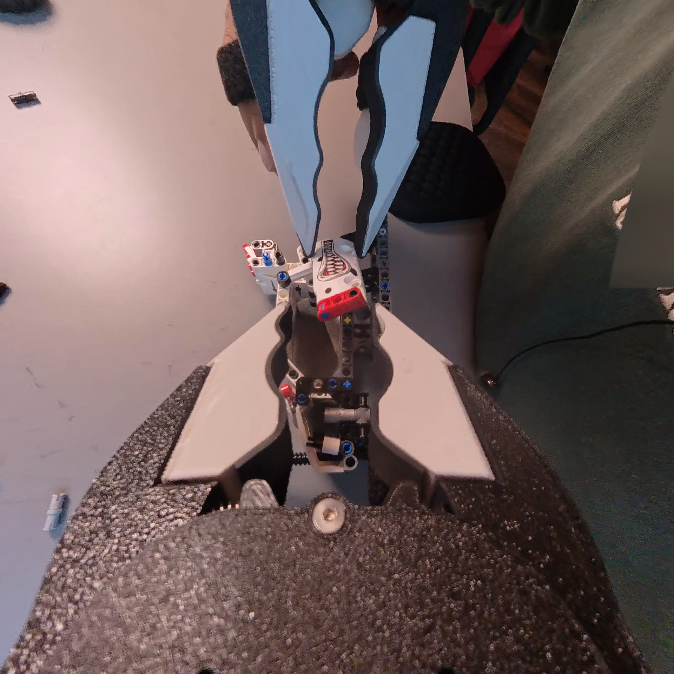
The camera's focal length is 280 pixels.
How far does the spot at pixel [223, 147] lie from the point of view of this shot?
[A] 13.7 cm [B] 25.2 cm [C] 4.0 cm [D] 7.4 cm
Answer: [B] 25.2 cm
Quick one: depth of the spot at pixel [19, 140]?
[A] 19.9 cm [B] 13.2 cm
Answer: [A] 19.9 cm
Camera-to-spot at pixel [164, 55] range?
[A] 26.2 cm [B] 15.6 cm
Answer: [A] 26.2 cm
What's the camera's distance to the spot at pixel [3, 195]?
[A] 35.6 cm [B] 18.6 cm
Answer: [B] 18.6 cm
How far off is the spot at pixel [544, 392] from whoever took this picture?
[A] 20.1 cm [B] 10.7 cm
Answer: [A] 20.1 cm
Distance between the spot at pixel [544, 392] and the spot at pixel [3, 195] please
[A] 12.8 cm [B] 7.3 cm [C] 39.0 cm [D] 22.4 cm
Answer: [C] 39.0 cm
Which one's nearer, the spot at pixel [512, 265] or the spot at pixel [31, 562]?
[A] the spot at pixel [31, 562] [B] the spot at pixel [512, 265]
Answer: [A] the spot at pixel [31, 562]
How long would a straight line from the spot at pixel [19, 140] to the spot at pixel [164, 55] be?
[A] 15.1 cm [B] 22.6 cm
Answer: [A] 15.1 cm
